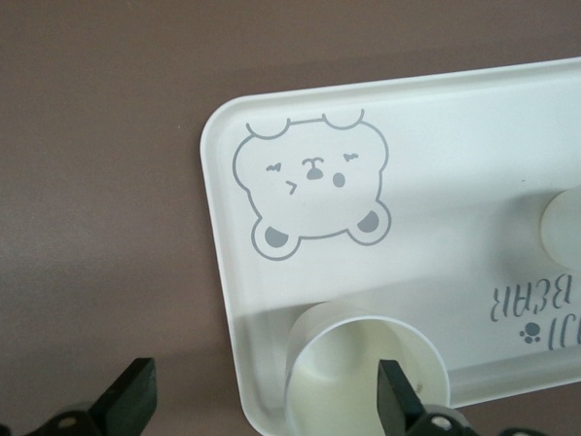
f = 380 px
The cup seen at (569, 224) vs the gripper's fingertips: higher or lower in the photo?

In the photo, the cup seen at (569, 224) appears higher than the gripper's fingertips.

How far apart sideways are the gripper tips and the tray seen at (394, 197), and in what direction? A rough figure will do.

Estimate: 0.08 meters right.

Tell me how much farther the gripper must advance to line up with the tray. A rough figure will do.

That'd be 0.10 meters.

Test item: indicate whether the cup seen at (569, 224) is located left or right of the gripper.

Right for the cup seen at (569, 224).

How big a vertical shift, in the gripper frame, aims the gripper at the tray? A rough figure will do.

0.08 meters up relative to the gripper axis.

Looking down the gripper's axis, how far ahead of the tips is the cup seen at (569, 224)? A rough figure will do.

0.09 meters ahead.

